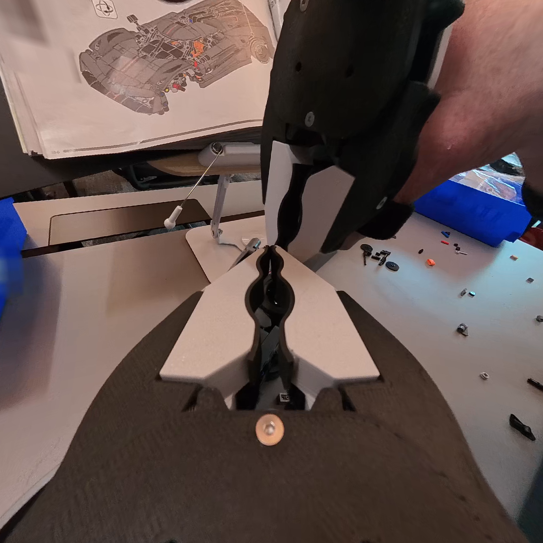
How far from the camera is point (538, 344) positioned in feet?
1.088

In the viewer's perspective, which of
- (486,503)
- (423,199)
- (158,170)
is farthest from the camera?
(158,170)

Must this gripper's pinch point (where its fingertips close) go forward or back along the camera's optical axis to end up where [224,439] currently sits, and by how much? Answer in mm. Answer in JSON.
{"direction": "back", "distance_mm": 104}

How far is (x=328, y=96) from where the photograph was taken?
0.304 feet

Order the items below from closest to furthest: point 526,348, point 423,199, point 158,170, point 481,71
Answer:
point 481,71 < point 526,348 < point 423,199 < point 158,170

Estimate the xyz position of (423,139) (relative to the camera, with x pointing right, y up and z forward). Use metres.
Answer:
(0.065, 0.056, 0.097)

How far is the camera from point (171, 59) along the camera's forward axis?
21.2 cm

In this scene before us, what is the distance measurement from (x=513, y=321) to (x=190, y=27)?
0.578 metres

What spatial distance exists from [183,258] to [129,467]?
347mm

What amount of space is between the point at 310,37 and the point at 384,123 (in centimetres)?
5.0

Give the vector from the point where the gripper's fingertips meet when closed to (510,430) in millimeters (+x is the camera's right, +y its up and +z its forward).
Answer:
(250, -182, 87)

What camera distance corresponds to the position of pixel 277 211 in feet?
0.467

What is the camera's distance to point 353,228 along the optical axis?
0.105 meters

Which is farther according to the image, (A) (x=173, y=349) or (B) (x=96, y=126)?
(B) (x=96, y=126)

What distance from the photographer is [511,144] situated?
10.4 cm

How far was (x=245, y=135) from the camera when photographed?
23.4 centimetres

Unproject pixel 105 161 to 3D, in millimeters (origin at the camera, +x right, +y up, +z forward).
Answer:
(-148, 98, 203)

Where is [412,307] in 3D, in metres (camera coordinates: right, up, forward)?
(0.218, -0.056, 0.354)

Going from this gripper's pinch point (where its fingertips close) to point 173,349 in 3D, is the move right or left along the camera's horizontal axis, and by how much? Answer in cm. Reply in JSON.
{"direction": "left", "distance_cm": 3.1}

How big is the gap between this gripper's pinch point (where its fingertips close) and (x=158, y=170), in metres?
1.222

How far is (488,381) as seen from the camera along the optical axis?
27.7 centimetres

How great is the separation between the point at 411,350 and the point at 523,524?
0.153m

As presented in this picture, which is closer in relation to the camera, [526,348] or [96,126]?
[96,126]

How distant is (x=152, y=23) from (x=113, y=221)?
0.988ft

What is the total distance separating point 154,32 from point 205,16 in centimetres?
5.7

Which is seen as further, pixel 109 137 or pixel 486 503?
pixel 109 137

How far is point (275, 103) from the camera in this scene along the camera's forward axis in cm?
11.7
